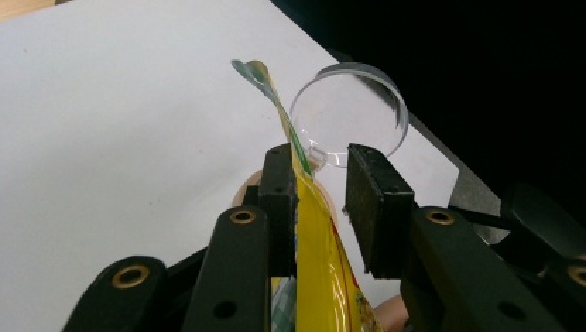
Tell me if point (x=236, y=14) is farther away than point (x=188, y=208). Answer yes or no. Yes.
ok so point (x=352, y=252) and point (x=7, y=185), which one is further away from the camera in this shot Point (x=352, y=252).
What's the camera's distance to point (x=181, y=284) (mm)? 67 millimetres.
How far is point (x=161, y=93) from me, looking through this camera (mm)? 327 millimetres.
